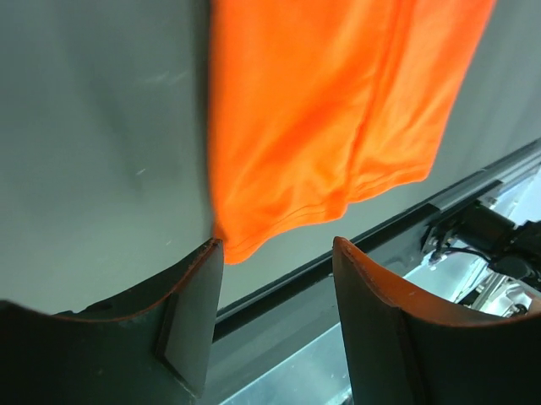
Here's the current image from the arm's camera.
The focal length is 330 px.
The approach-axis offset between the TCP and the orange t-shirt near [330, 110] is 8.4 centimeters.
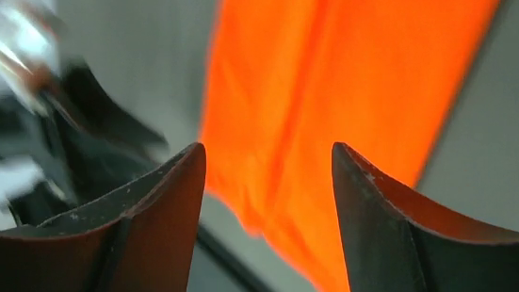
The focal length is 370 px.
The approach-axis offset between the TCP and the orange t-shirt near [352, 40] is 12.4 centimeters.
